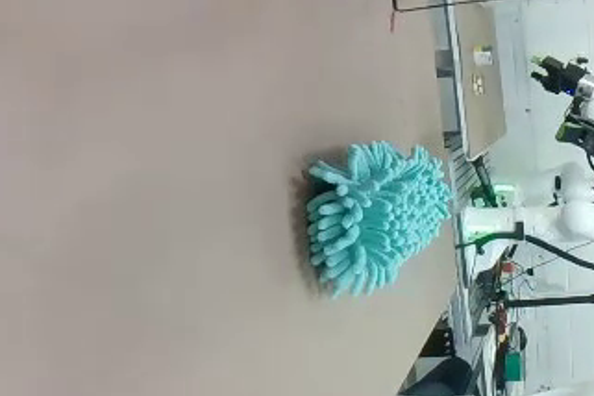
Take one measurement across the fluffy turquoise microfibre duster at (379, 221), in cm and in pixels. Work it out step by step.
True size ~ 10.7 cm
Opposite edges: (372, 143), (386, 283)
Size in pixels = sqrt((386 - 372)**2 + (283 - 143)**2) = 141 px
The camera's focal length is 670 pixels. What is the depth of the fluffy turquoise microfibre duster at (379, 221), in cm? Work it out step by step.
Depth = focal length * true size / size in pixels = 670 * 10.7 / 141 = 50.8 cm
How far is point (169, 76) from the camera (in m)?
0.309
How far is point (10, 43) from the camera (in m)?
0.209
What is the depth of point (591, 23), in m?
3.422
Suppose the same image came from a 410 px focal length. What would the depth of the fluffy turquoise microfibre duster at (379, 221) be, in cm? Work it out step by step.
Depth = focal length * true size / size in pixels = 410 * 10.7 / 141 = 31.1 cm
